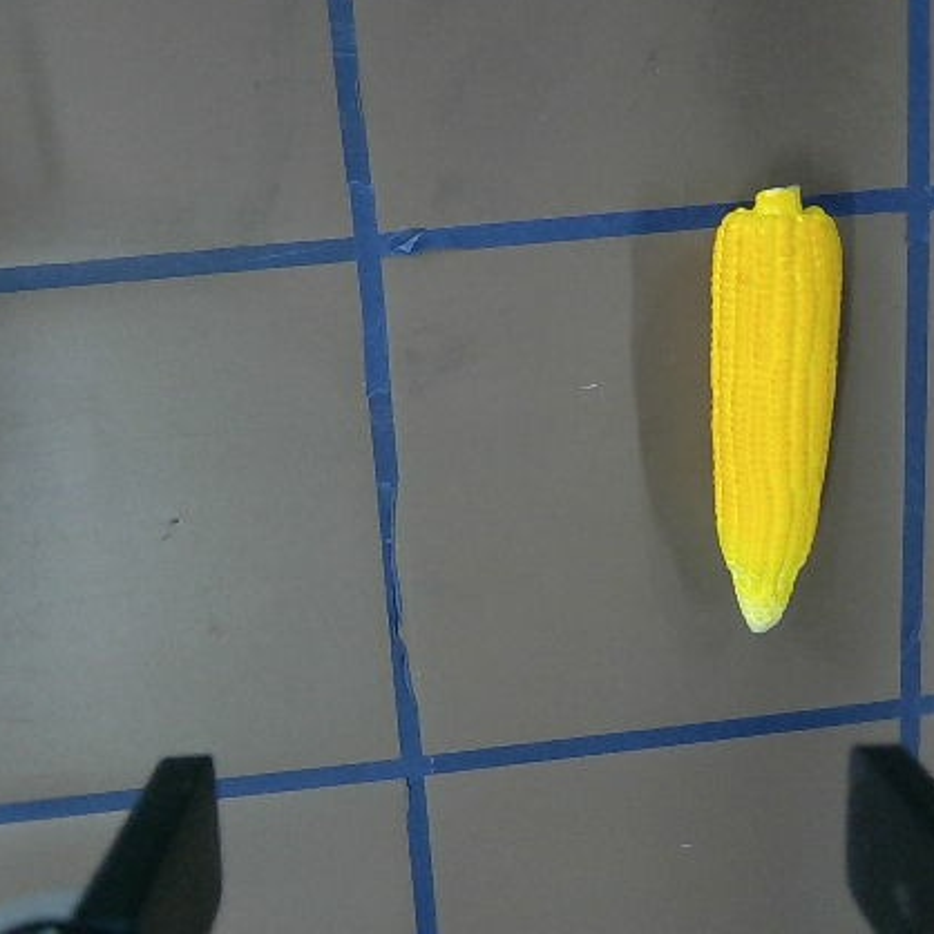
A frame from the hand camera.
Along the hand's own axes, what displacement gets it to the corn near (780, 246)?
Right by 11cm, then up by 9cm, then forward by 25cm.
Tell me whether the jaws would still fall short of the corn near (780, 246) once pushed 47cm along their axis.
No.
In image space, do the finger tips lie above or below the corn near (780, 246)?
Below.
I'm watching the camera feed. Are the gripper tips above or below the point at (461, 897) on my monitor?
Above.
